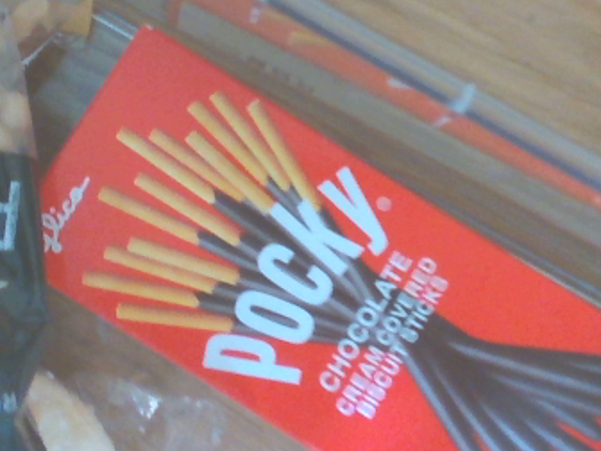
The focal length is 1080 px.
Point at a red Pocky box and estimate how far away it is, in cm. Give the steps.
Location: (224, 233)
Opposite edges: (288, 433), (432, 204)
Apparent span = sqrt((432 - 288)^2 + (433 - 204)^2) = 271 px
True span ≈ 5.8 cm
Distance = focal length * true span / apparent span = 1080 * 5.8 / 271 = 23.1 cm
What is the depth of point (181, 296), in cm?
23.5
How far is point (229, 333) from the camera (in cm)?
23.5
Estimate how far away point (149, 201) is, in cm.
23.5
